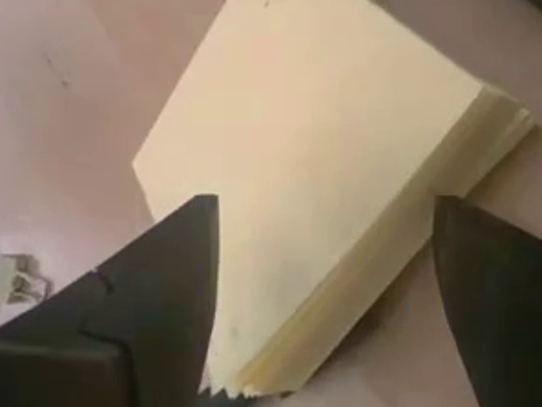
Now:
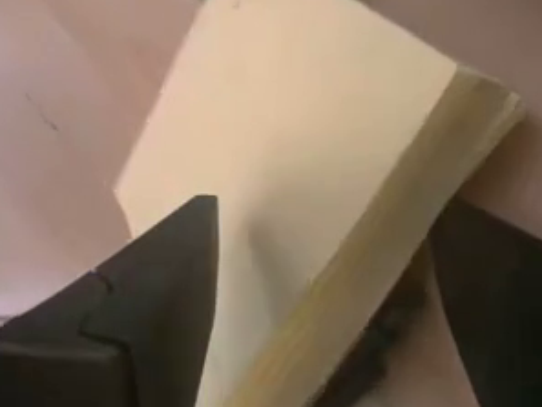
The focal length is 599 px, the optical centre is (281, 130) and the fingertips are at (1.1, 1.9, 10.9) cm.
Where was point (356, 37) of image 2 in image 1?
[385, 49]
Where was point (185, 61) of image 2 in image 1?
[209, 47]
